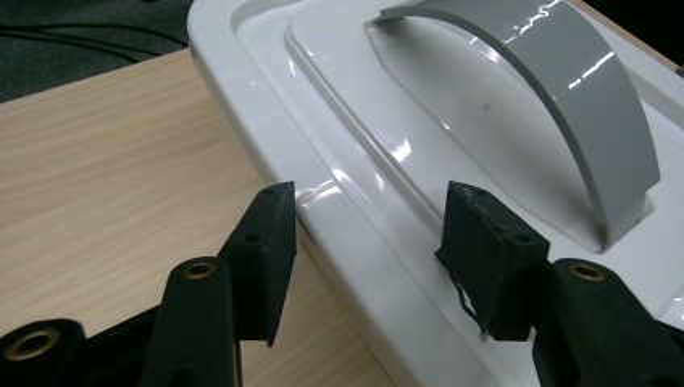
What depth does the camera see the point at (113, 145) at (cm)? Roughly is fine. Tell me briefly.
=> The camera sees the point at (113, 145) at a depth of 27 centimeters.
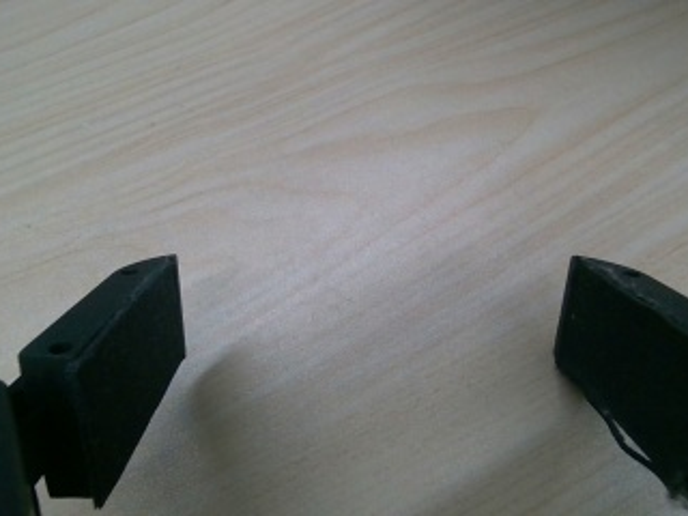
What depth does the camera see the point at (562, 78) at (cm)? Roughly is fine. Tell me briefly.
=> The camera sees the point at (562, 78) at a depth of 15 centimeters.
